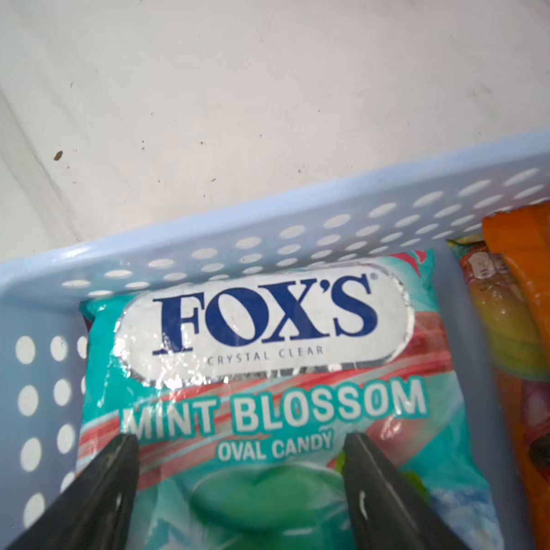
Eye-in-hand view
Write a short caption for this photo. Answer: Packaged sweets in a plastic basket
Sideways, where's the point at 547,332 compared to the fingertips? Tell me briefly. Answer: 0.113m right to line up with the point at 547,332.
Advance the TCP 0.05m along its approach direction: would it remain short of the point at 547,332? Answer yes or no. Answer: No
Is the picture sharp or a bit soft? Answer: It is a bit soft and hazy, though the large lettering is still readable.
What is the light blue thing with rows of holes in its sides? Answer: A plastic basket
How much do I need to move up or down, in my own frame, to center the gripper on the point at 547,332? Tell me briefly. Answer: The point at 547,332 is 0.020m up.
